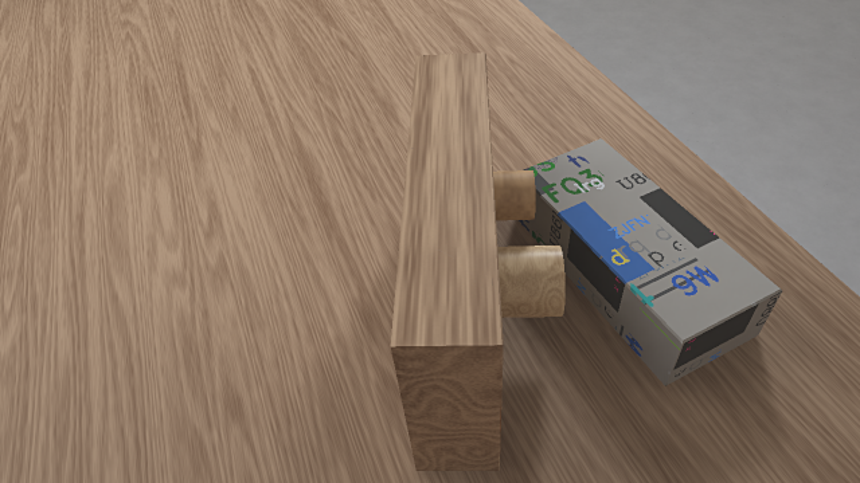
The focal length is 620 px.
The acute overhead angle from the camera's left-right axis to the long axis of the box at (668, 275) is 63°.
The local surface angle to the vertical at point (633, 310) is 0°.
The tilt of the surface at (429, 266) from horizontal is 0°.
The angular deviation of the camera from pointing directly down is 43°.
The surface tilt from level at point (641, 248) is 0°.
